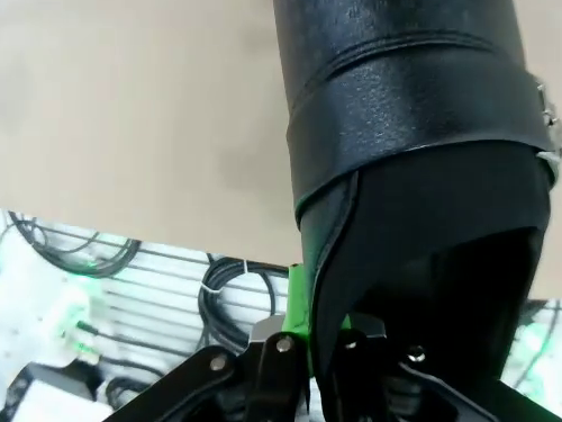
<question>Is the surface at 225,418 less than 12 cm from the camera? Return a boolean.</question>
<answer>True</answer>
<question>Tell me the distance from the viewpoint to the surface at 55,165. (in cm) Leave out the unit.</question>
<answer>30.3</answer>
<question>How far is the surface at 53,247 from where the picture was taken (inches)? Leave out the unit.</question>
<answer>21.0</answer>
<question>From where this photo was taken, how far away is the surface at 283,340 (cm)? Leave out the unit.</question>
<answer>10.8</answer>
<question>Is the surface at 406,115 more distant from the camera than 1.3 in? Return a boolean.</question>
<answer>True</answer>
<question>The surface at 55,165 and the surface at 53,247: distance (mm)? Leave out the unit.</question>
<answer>286</answer>
